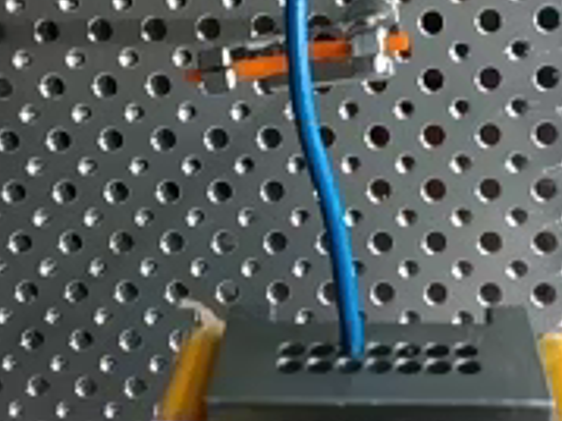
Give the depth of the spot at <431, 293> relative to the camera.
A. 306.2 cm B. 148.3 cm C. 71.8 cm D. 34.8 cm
D
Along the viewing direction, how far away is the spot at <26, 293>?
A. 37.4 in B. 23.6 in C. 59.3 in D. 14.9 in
D
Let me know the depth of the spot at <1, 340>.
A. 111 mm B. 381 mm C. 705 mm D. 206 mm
B
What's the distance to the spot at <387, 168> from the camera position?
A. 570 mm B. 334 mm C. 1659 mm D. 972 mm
B
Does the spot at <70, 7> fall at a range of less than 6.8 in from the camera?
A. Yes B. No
B
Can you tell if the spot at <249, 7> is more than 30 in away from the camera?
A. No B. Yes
A
